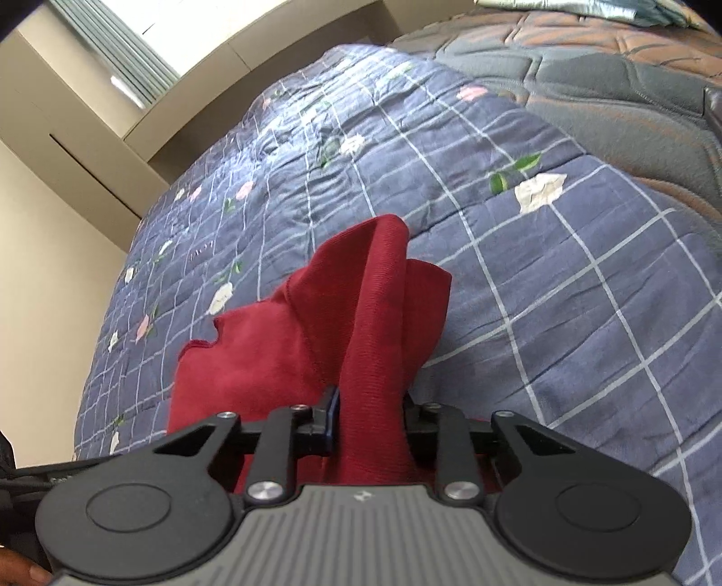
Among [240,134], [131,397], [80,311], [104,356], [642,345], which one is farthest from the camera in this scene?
[80,311]

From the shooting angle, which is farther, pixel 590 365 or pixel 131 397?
pixel 131 397

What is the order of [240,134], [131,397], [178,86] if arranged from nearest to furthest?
[131,397] < [240,134] < [178,86]

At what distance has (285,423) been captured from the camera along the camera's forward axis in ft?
0.285

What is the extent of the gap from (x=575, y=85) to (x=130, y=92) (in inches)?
82.27

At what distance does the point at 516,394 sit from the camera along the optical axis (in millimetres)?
162

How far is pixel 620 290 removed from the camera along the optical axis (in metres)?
0.152

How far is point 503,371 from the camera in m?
0.172

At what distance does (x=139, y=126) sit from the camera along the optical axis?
1115 mm

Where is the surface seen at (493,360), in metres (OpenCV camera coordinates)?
(0.072, 0.026, 0.177)

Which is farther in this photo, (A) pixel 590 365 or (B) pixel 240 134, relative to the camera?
(B) pixel 240 134

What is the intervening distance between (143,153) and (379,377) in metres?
1.745

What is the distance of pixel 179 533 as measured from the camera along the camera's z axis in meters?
0.040

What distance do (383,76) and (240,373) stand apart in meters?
0.545

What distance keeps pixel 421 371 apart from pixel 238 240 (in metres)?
0.344

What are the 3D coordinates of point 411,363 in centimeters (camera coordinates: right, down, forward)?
(2.0, 2.1, 14.4)

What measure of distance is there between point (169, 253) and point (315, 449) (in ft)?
2.079

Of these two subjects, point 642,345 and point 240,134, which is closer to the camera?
point 642,345

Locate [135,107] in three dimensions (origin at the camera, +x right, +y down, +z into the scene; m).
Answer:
(-1.291, -1.166, 1.273)

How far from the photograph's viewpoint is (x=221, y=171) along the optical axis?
69.9cm

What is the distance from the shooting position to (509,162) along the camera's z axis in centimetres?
24.6

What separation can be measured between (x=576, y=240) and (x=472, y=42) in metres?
0.675

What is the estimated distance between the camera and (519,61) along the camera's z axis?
40.6 centimetres
